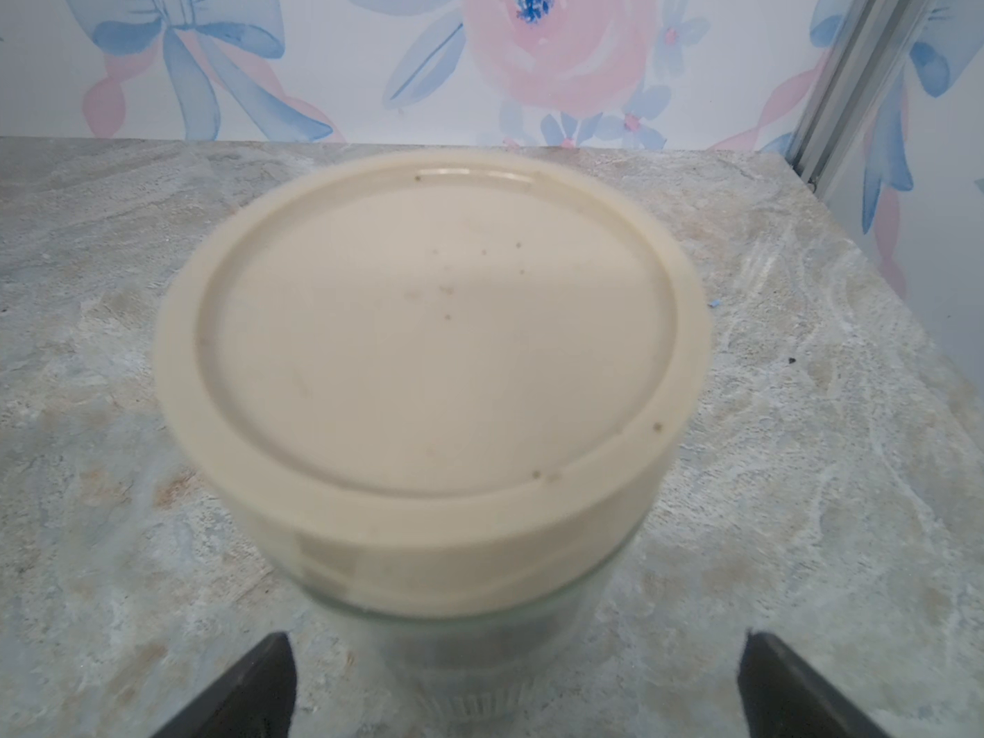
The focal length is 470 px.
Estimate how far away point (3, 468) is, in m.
0.187
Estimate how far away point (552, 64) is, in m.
0.377
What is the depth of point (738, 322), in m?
0.265
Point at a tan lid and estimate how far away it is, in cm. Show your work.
Pixel: (435, 331)
Edge pixels: (239, 522), (646, 213)
Size in the image = √((646 − 239)² + (522 − 213)²) = 511 px
True size ≈ 7.8 cm
Distance from the camera = focal length × true size ÷ size in the image = 470 × 7.8 ÷ 511 = 7.2 cm
